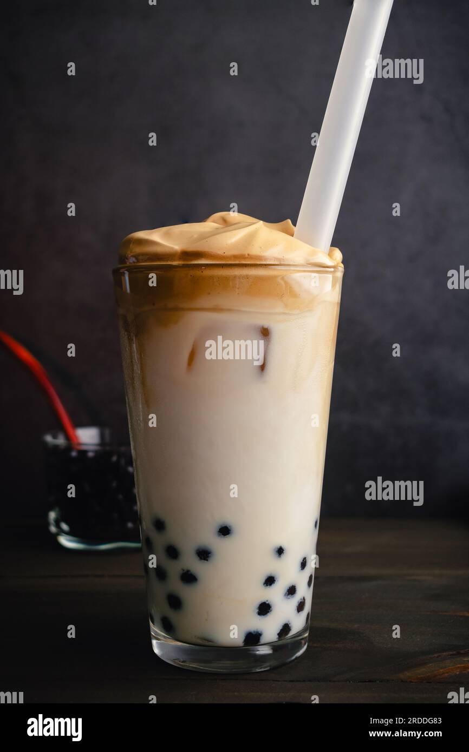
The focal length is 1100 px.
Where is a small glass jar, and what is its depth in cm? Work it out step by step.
Position in the image: (91, 492)
Edge pixels: (77, 428), (108, 549)
Size in pixels = sqrt((108 - 77)^2 + (549 - 428)^2) = 125 px
Physical size: about 6.5 cm
Depth = focal length * physical size / size in pixels = 1100 * 6.5 / 125 = 57.2 cm
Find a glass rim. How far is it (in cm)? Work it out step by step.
Position in the image: (225, 265)
Edge pixels: (114, 268), (343, 268)
Size in pixels = 343 - 114 = 229 px
Physical size: about 8.4 cm
Depth = focal length * physical size / size in pixels = 1100 * 8.4 / 229 = 40.3 cm
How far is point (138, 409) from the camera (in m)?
0.425
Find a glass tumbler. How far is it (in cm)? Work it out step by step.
Position in the image: (228, 453)
Edge pixels: (228, 266), (231, 669)
Size in pixels = sqrt((231 - 228)^2 + (669 - 266)^2) = 403 px
Physical size: about 15.2 cm
Depth = focal length * physical size / size in pixels = 1100 * 15.2 / 403 = 41.5 cm
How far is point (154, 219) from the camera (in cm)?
68.3
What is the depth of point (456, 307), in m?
0.697
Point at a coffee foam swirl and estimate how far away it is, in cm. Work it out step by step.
Position in the image: (224, 244)
Edge pixels: (122, 241), (339, 250)
Size in pixels = sqrt((339 - 122)^2 + (250 - 241)^2) = 217 px
Physical size: about 8.0 cm
Depth = focal length * physical size / size in pixels = 1100 * 8.0 / 217 = 40.6 cm
